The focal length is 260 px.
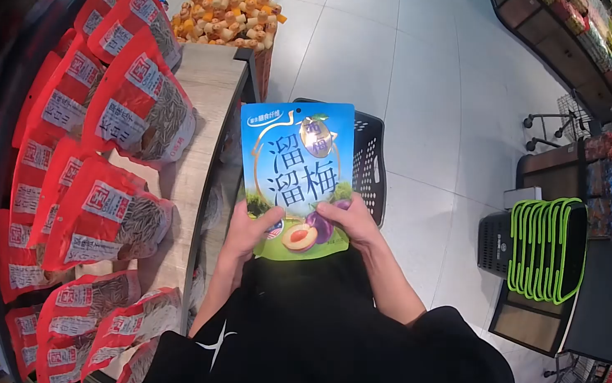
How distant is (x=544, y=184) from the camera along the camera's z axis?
1.321 m

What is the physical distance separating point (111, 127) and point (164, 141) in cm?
15.5

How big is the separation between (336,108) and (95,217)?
432 mm

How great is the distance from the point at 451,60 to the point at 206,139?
2.228 metres

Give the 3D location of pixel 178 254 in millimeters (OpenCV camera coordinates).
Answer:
(-290, 142, 517)

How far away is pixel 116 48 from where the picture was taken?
0.361 meters

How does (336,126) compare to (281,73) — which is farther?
(281,73)

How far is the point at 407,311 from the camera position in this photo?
37.6 centimetres

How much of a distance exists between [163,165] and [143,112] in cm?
17.8

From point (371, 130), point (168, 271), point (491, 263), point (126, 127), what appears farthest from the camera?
point (491, 263)

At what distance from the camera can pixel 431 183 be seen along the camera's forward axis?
1.557 meters

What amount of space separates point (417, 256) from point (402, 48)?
5.196 ft

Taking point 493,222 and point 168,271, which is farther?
point 493,222

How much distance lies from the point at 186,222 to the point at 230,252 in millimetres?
216

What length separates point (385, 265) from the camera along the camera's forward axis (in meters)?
0.396

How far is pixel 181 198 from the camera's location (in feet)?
1.739

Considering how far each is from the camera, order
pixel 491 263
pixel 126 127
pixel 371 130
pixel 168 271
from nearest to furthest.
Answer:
pixel 126 127 → pixel 168 271 → pixel 371 130 → pixel 491 263

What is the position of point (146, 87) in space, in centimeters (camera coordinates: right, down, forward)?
(-27.9, -18.1, 35.5)

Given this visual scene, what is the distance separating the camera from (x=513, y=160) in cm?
171.5

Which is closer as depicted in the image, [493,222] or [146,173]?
[146,173]

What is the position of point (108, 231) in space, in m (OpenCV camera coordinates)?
(-0.338, 0.066, 0.335)

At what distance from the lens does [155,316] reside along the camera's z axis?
0.394 metres

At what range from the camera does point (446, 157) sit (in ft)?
5.207
